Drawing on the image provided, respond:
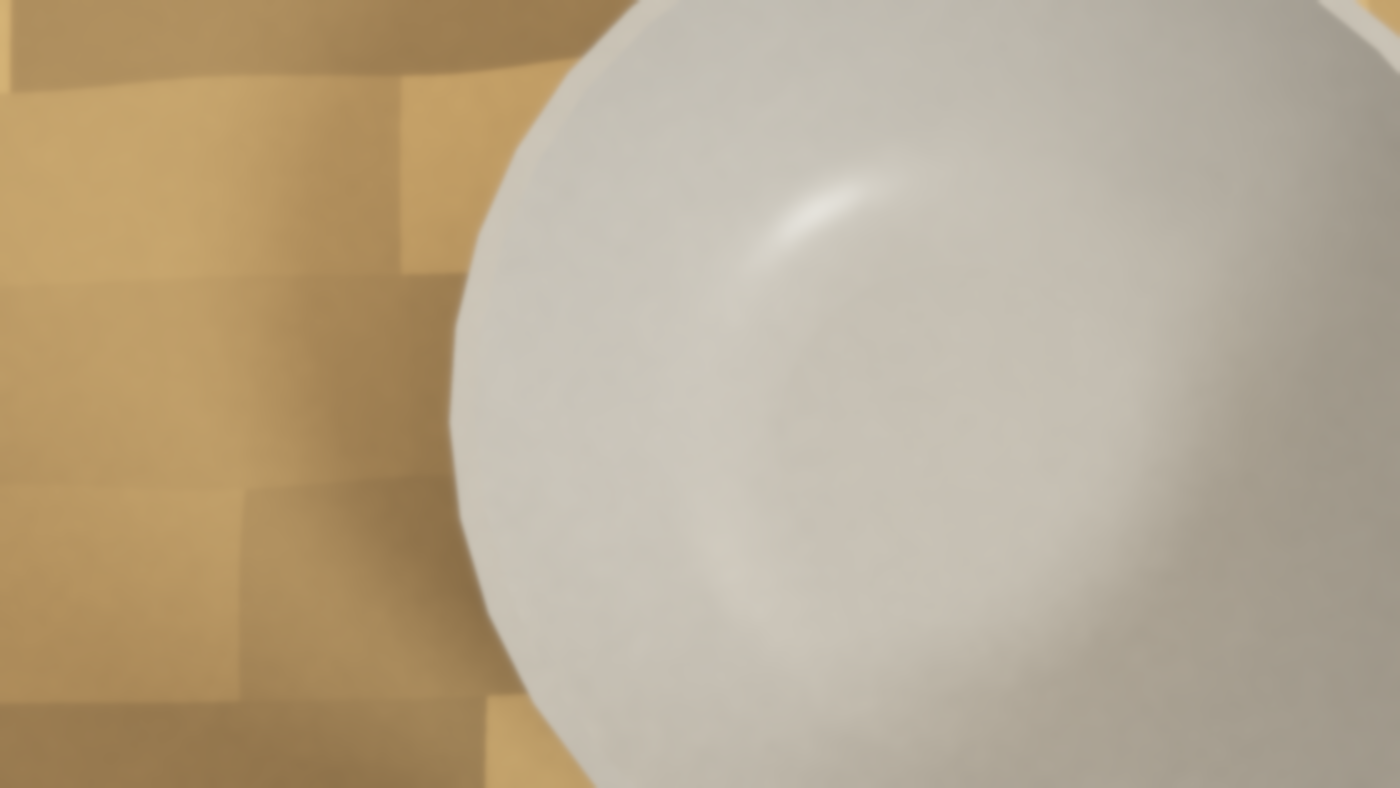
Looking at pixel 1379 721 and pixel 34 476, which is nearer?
pixel 1379 721

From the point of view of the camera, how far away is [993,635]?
0.766ft

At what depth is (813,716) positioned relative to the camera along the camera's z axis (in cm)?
22.5

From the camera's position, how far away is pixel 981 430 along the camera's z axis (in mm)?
238

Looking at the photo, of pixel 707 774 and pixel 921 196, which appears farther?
pixel 921 196

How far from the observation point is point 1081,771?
0.22 m

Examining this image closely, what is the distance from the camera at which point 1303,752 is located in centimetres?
20.9

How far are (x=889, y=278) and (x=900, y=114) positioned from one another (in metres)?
0.02

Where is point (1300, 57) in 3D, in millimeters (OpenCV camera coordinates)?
(75, -42, 215)

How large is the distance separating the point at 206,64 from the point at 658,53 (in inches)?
3.08

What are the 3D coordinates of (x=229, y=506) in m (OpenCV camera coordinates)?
(-0.066, 0.016, 0.241)

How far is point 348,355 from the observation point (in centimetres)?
24.5

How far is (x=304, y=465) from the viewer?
242mm

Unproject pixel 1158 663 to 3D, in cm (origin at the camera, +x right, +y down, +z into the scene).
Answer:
(6.1, 3.6, 22.9)

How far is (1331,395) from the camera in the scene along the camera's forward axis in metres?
0.23

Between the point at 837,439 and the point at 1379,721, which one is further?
the point at 837,439

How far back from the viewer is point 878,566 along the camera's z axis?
0.23 metres

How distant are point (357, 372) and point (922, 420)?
8.0cm

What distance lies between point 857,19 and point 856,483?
0.06 metres

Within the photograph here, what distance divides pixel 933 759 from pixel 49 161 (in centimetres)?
15.2

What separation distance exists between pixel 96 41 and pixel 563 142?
3.48 inches
